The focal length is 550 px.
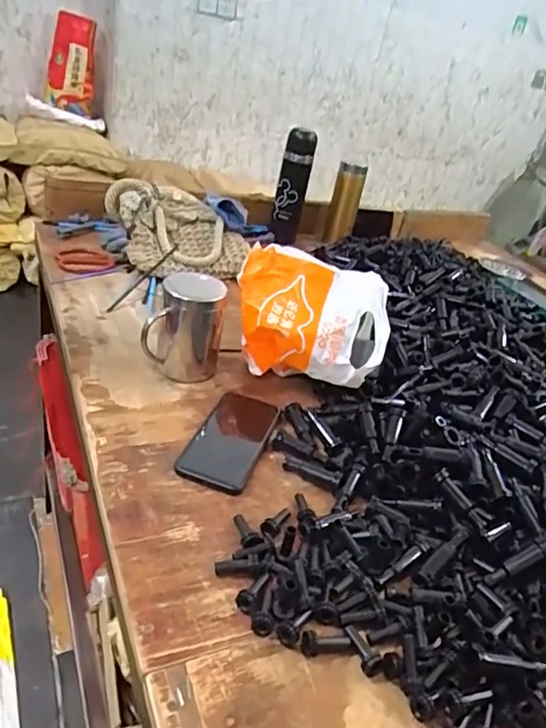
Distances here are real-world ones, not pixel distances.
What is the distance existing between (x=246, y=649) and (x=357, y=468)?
0.229 meters

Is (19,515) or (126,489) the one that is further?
(19,515)

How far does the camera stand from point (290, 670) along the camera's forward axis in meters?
0.415

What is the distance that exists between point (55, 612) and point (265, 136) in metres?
2.192

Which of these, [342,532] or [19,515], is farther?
[19,515]

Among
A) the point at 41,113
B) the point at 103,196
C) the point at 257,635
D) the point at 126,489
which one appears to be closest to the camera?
the point at 257,635

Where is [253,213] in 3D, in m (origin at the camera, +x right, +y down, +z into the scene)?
(-0.041, -0.314, 1.154)

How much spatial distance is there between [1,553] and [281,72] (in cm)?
221.2

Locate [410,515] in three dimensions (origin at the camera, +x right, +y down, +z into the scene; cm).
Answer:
(13.8, 15.1, 55.3)

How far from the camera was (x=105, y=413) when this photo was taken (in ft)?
2.048

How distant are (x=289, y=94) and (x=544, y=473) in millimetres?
2360

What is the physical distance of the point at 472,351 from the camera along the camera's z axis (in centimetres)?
78.1

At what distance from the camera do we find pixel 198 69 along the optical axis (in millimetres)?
2220

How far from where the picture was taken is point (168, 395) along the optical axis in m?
0.670

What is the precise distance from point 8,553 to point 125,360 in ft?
2.661

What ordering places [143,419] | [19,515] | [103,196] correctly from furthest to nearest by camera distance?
[19,515] > [103,196] > [143,419]

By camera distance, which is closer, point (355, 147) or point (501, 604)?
point (501, 604)

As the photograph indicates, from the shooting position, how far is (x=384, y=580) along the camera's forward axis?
0.495m

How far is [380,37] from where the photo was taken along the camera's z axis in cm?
248.3

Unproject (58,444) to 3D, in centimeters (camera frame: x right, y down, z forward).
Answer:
(-42.1, 15.8, 108.7)

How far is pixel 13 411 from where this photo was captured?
160.0 centimetres

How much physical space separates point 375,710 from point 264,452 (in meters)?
0.276

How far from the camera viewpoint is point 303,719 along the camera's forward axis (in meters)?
0.389
